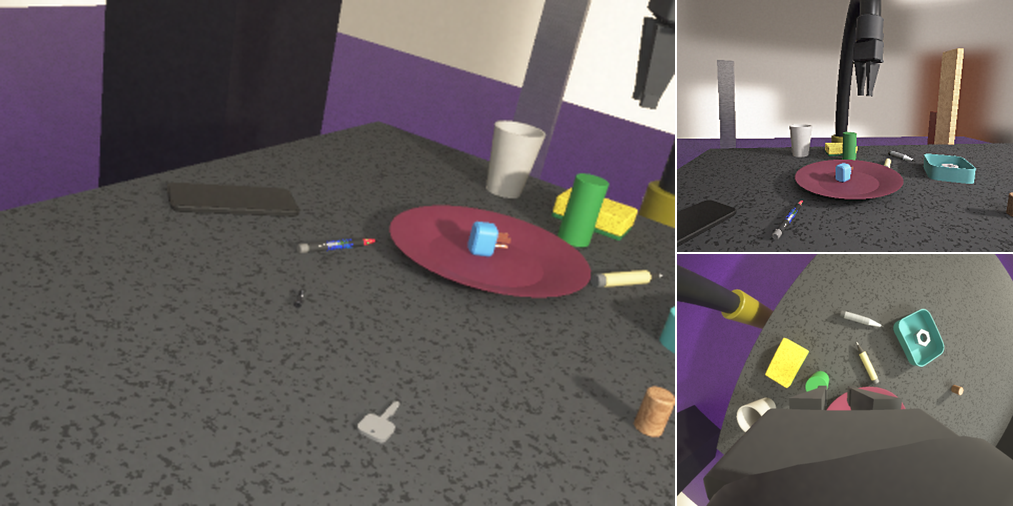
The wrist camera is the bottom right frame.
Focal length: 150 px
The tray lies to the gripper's right.
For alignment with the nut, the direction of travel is right.
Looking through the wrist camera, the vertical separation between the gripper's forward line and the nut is 10.2 centimeters up.
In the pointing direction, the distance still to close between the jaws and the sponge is 17.4 centimeters.
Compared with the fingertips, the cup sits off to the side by 20.8 centimeters to the left.
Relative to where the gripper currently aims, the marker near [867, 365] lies 8.2 centimeters to the right and 1.8 centimeters up.
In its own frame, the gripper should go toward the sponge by 10.6 centimeters to the left and 2.5 centimeters up.
